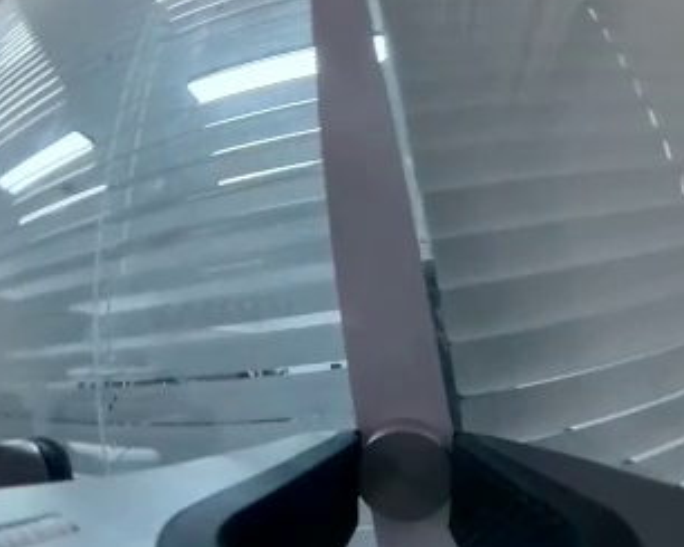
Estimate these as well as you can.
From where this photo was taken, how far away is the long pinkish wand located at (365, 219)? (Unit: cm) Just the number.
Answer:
12.1
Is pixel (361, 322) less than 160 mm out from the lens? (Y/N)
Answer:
Y
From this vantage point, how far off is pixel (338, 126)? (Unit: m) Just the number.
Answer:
0.127
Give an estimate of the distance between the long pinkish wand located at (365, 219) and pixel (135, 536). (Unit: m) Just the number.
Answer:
0.217
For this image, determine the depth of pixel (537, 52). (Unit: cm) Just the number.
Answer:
16.1
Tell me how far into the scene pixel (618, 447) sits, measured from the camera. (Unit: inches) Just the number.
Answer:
4.3
